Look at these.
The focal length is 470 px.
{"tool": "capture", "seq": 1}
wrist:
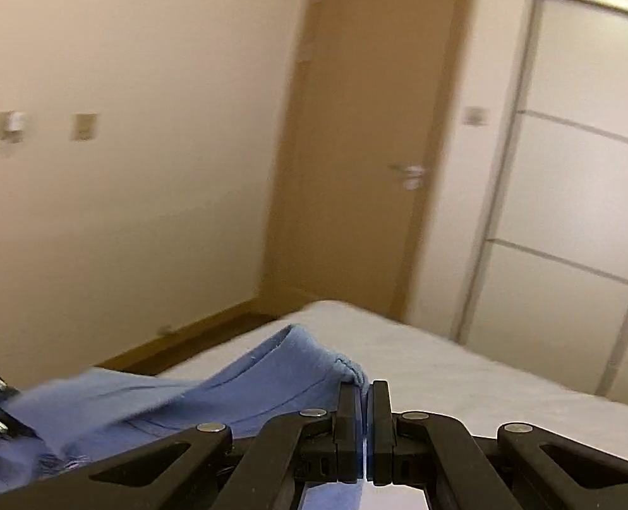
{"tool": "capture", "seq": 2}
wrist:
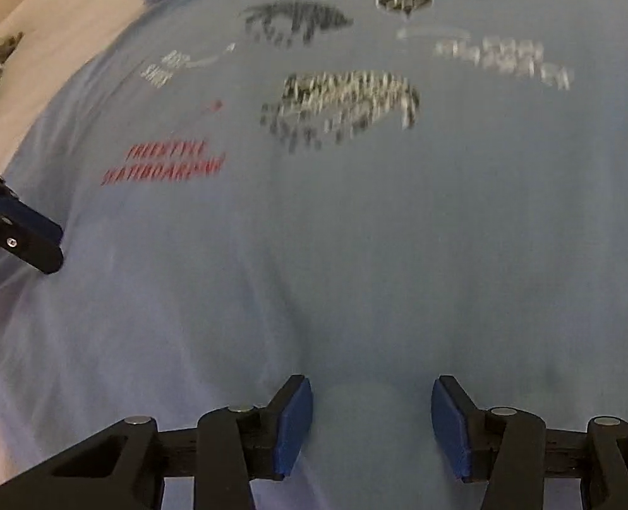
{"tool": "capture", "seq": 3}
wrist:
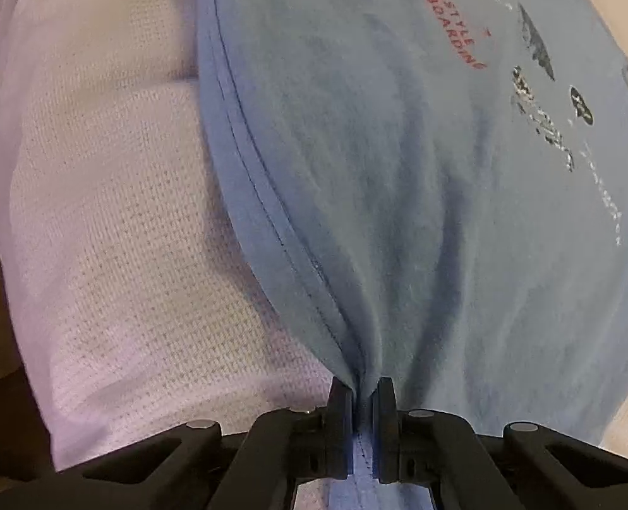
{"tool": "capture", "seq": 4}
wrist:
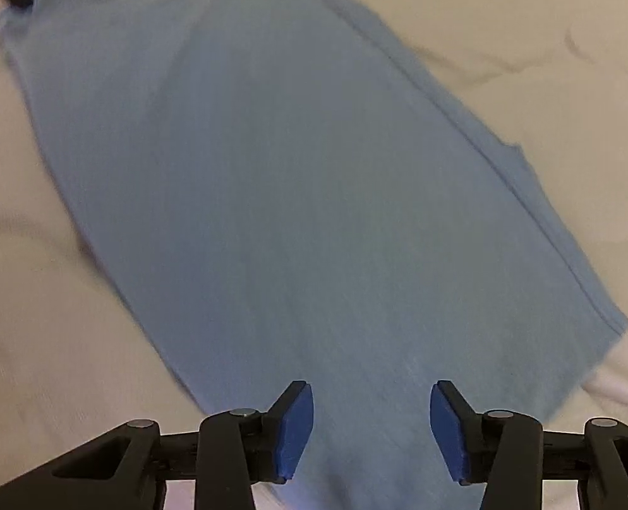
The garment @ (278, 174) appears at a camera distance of 28 cm.
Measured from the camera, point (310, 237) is 27 cm away.
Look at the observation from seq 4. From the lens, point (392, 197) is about 30 cm away.
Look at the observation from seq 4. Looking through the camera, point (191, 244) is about 24 cm away.
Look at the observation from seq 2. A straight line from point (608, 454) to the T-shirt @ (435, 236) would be 11 cm long.
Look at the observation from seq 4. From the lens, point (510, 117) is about 36 cm away.
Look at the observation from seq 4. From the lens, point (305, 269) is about 26 cm away.
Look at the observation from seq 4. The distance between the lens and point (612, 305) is 29 cm.
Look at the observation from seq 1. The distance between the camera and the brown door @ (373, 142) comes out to 224 cm.
